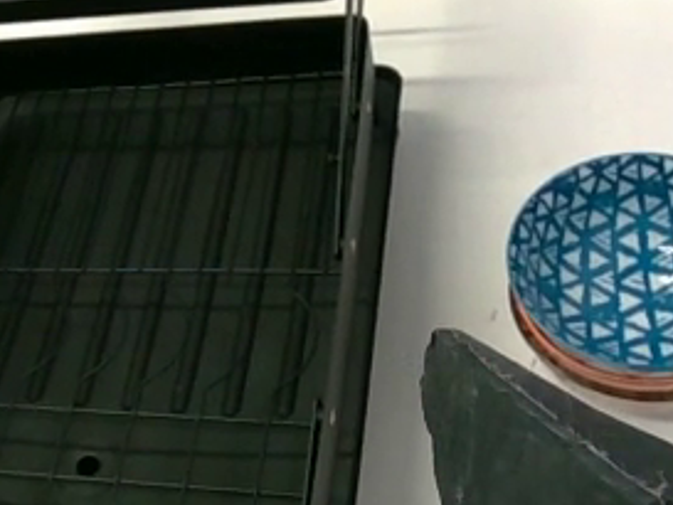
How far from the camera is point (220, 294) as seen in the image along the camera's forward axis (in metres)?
0.563

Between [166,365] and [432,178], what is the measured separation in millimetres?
206

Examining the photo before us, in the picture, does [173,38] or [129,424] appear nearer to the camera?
[129,424]

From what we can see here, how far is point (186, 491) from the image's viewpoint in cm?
49.6

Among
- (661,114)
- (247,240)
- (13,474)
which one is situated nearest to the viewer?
(13,474)

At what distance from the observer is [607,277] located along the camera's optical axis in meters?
0.517

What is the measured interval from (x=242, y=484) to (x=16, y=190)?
263 millimetres

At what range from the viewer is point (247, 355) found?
1.765ft

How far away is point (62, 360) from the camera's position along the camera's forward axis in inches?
21.77

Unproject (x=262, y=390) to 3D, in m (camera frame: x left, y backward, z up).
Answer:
(0.041, -0.524, -0.074)

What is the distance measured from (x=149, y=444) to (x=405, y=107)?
11.30 inches

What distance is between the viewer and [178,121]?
64.0 cm

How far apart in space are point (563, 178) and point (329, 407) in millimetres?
167

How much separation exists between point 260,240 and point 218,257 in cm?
2.7

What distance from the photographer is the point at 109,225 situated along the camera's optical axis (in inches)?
23.77

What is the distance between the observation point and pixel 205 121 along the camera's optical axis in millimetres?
636

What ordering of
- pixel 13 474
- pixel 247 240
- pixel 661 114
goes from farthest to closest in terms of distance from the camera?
pixel 661 114
pixel 247 240
pixel 13 474

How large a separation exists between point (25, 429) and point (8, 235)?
0.461ft

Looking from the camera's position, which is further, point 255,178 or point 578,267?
point 255,178

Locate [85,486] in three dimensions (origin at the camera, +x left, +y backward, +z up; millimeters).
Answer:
(134, -506, -125)

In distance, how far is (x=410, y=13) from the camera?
71.4cm

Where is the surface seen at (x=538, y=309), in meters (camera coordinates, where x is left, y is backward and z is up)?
(-0.094, -0.489, -0.027)

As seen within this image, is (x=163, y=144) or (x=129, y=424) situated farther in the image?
(x=163, y=144)
